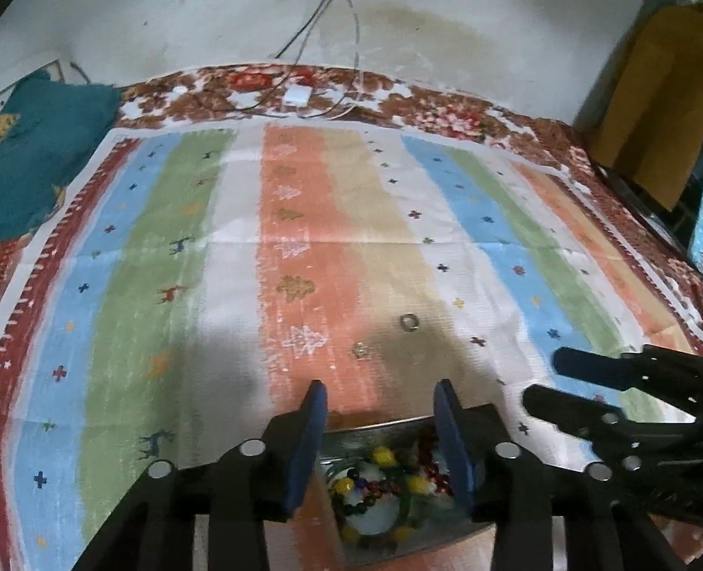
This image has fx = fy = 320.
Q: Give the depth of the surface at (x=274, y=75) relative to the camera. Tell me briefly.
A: Looks like 82.2 cm.
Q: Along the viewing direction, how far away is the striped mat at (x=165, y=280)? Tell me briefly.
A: It's about 32.4 cm away.
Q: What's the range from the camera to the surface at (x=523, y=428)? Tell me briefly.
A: 26.1 cm.
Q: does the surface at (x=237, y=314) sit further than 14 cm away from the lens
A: yep
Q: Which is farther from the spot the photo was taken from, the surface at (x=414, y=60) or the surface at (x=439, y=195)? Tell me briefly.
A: The surface at (x=414, y=60) is more distant.
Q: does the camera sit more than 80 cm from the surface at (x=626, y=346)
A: nope
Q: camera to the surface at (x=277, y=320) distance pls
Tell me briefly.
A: Depth: 31.7 cm.
